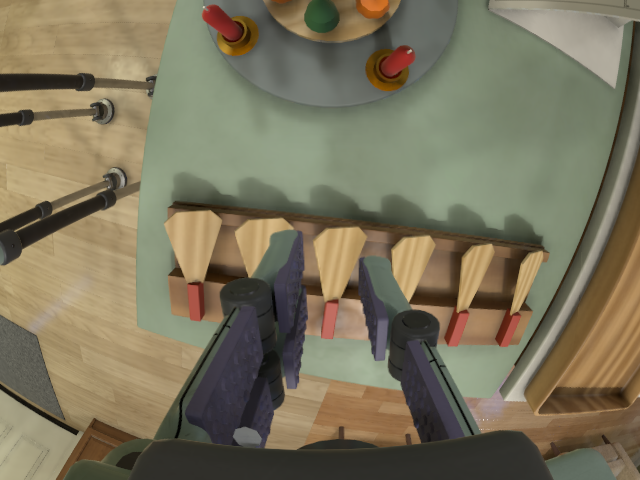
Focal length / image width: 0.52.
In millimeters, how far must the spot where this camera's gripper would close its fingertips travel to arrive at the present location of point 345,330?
219

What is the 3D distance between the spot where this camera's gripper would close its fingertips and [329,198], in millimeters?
197

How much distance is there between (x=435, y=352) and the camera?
0.088 m

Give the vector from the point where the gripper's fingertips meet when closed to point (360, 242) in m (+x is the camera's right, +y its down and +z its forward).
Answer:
(0.032, -0.020, 0.173)

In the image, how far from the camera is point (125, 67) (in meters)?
0.931

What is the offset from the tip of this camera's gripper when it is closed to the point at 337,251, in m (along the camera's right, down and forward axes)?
(0.011, -0.012, 0.164)

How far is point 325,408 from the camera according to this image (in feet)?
4.726

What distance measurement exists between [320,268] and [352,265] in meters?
0.035

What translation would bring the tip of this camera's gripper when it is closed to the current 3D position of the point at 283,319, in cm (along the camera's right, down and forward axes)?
(-1.6, 0.2, -3.1)

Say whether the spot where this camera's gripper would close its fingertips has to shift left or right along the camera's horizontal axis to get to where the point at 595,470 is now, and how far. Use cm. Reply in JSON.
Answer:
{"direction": "right", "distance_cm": 3.4}

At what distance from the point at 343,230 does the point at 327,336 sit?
109mm

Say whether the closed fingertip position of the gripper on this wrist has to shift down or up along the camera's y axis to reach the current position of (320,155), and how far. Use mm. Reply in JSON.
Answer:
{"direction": "up", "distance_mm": 101}

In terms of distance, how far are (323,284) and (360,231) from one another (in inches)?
2.31

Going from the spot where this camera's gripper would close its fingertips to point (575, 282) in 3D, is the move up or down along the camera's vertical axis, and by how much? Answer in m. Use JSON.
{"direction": "down", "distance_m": 0.030}

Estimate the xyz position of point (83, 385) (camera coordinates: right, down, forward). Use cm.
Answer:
(-140.4, 86.4, 149.7)

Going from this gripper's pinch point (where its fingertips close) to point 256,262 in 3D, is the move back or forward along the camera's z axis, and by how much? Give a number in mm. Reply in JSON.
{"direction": "forward", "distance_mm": 167}

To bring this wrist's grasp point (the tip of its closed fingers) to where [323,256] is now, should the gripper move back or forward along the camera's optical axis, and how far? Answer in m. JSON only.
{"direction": "forward", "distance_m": 0.158}

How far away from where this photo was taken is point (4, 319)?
136.4cm

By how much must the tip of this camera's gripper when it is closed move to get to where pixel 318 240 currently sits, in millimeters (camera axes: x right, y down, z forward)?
(-6, -22, 150)

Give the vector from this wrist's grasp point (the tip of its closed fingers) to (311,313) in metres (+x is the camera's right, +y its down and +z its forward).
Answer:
(-0.014, 0.052, 0.200)
